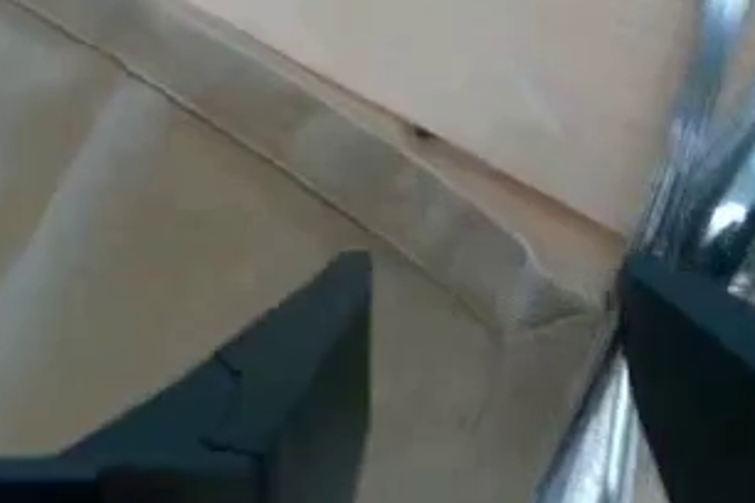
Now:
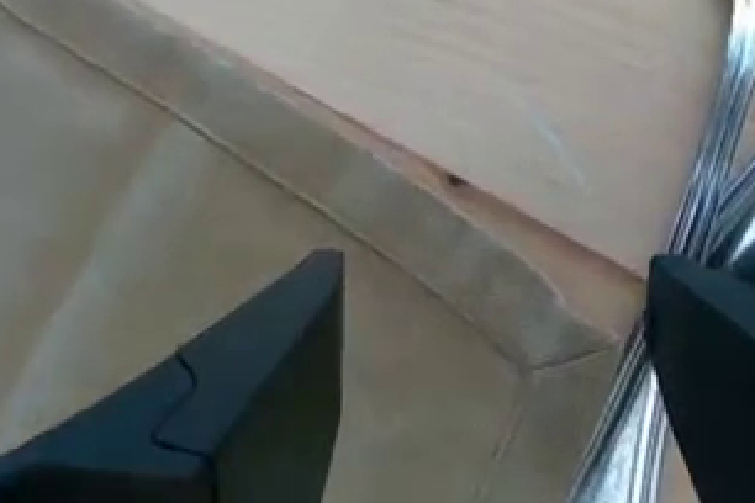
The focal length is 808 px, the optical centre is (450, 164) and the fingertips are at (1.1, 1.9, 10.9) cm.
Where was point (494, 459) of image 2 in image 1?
[468, 425]
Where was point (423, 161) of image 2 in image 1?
[387, 113]
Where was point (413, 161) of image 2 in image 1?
[378, 114]
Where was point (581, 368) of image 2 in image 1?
[556, 333]
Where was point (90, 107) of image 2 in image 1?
[42, 67]
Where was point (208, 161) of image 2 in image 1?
[168, 121]
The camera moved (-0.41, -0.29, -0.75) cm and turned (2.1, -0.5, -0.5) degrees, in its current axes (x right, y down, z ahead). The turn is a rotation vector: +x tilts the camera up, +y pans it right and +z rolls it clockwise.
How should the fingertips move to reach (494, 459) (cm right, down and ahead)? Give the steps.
In image 1: (468, 425)
Lens distortion: small
Without the rotation = (468, 425) rotated by (-2.1, 0.5, 0.5) degrees = (473, 458)
Disparity in x = 473 - 494 = -21 px
Pixels from centre = 473 - 450 = 23 px
Depth = (focal length × move right - pixels from centre × move ahead) / disparity = (808 × (-0.41) - 23 × (-0.75)) / (-21) = (-331.28 - (-17.25)) / (-21) = -314.03 / (-21) = 15.0 cm
Right of the camera = (x - centre x) × depth / focal length = (494 - 450) × 15.0 / 808 = 0.8 cm
Down from the camera = (y - centre y) × depth / focal length = (459 - 164) × 15.0 / 808 = 5.5 cm
From the fingertips = (right, down, depth) - fingertips = (0.8, 5.5, 15.0) - (1.1, 1.9, 10.9) = (-0.3, 3.6, 4.1) cm
Between the fingers? no
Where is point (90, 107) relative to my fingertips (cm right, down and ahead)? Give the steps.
In image 1: (42, 67)
Lens distortion: small
Without the rotation = (42, 67) rotated by (-2.1, 0.5, 0.5) degrees = (53, 94)
Disparity in x = 53 - 90 = -37 px
Pixels from centre = 53 - 450 = -397 px
Depth = (focal length × move right - pixels from centre × move ahead) / disparity = (808 × (-0.41) - (-397) × (-0.75)) / (-37) = (-331.28 - 297.75) / (-37) = -629.03 / (-37) = 17.0 cm
Right of the camera = (x - centre x) × depth / focal length = (90 - 450) × 17.0 / 808 = -7.6 cm
Down from the camera = (y - centre y) × depth / focal length = (107 - 164) × 17.0 / 808 = -1.2 cm
From the fingertips = (right, down, depth) - fingertips = (-7.6, -1.2, 17.0) - (1.1, 1.9, 10.9) = (-8.7, -3.1, 6.1) cm
Between the fingers? no
